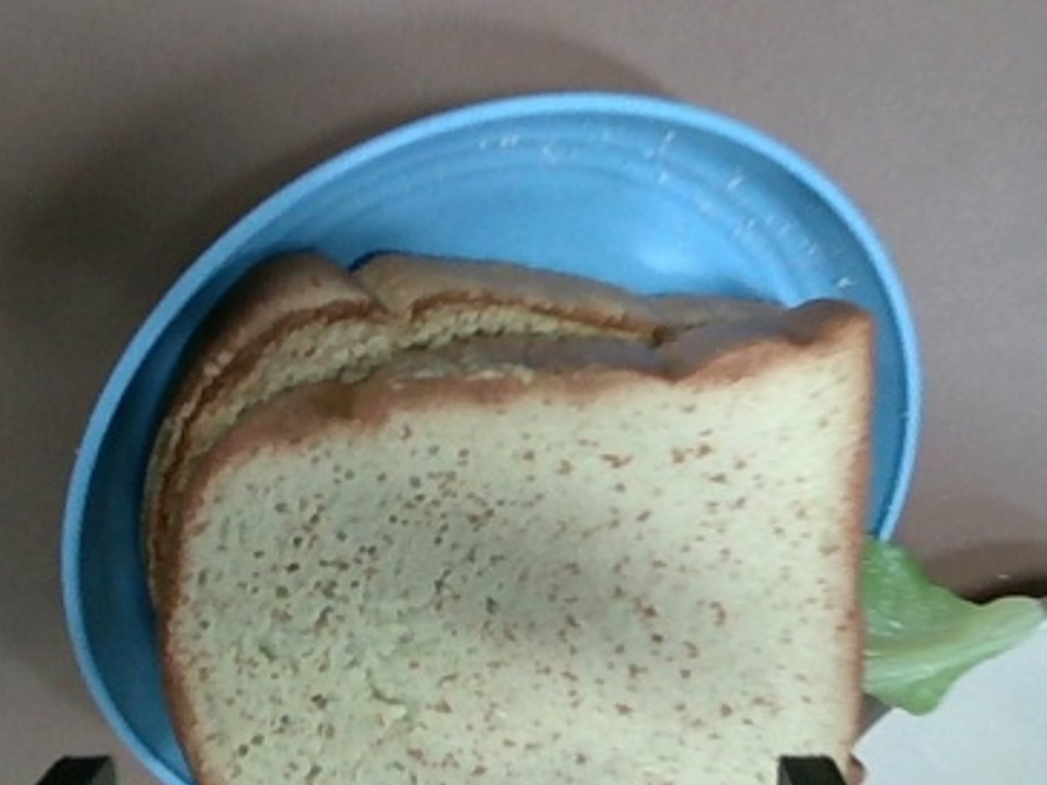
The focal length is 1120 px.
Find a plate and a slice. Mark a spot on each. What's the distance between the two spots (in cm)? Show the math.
Plate: pixel (648, 194), depth ≈ 23.9 cm
Slice: pixel (516, 596), depth ≈ 19.7 cm
Offset in the image plane ≈ 8.2 cm
Depth offset = 23.9 - 19.7 = 4.2 cm
Straight-line distance = √(offset in the image plane² + depth offset²) = √(8.2² + 4.2²) = 9.2 cm
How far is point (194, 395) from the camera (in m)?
0.200
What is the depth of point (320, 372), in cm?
19.2
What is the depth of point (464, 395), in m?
0.181
